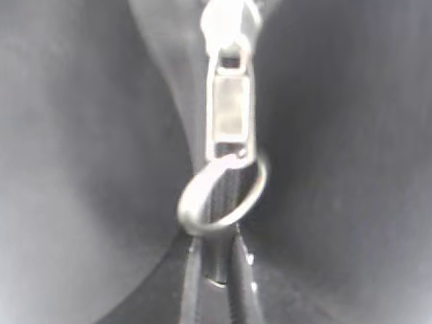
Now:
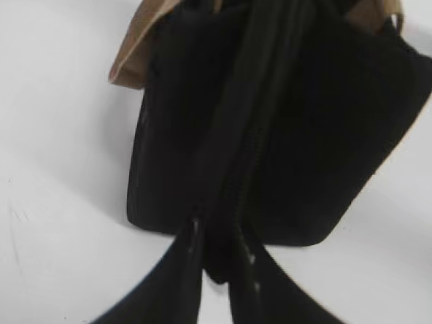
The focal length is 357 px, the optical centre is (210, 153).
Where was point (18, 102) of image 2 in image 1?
out of view
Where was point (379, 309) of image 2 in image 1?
out of view
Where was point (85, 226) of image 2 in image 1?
out of view
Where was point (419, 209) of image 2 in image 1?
out of view
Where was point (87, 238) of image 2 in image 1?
out of view
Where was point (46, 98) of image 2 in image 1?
out of view
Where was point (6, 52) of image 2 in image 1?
out of view
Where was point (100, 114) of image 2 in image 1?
out of view
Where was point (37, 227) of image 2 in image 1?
out of view
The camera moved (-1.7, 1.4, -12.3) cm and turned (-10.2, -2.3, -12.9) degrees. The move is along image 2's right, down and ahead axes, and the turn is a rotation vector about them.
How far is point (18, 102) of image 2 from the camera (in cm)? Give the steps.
Match in image 1: out of view, so can't triangulate
Depth by eye ≈ 24.9 cm
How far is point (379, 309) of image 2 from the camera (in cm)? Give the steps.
Match in image 1: out of view, so can't triangulate
Depth by eye ≈ 22.4 cm
